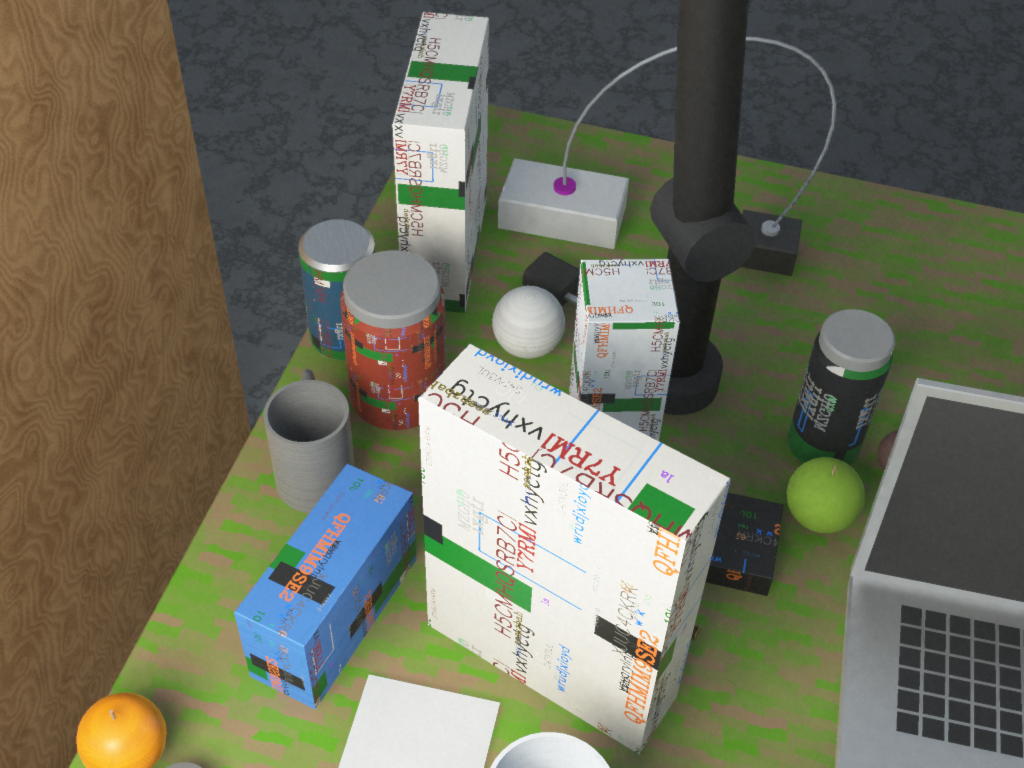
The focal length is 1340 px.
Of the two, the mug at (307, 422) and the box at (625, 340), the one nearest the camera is the box.
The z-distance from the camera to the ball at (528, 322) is 119.7 cm.
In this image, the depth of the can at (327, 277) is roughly 115.3 cm.
